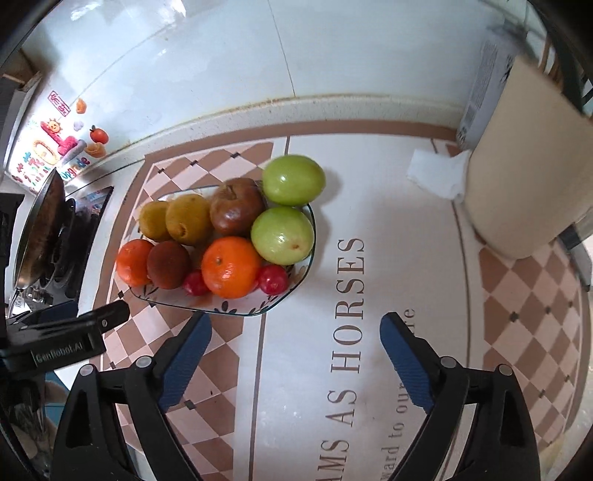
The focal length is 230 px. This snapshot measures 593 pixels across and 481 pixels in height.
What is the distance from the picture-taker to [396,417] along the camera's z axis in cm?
16.8

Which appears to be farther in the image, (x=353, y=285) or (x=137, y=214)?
(x=137, y=214)

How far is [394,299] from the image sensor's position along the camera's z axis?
0.21 m

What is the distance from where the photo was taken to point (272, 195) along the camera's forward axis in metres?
0.21

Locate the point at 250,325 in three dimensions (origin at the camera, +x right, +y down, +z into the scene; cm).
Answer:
(-4.7, 7.9, 23.3)

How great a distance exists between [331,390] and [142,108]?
1.709 feet

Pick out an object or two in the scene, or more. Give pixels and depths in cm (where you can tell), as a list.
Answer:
- brown apple (237,206): 21.5 cm
- glass plate (294,282)
- crumpled tissue (437,174): 24.3 cm
- grey box (486,78)
- dark pan (37,229)
- beige container (530,159)

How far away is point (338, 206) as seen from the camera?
26.5 centimetres

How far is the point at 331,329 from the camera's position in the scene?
0.22 m

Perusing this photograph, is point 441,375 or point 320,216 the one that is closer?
point 441,375

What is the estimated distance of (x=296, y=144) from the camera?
0.32 m

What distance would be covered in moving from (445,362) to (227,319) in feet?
0.73

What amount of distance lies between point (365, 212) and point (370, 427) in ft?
0.78

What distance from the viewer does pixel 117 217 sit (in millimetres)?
351

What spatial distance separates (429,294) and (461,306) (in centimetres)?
4.3

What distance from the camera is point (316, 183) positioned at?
0.672 feet

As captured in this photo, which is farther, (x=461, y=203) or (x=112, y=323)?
(x=461, y=203)

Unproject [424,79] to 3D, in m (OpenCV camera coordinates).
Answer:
(0.189, -0.251, 0.223)
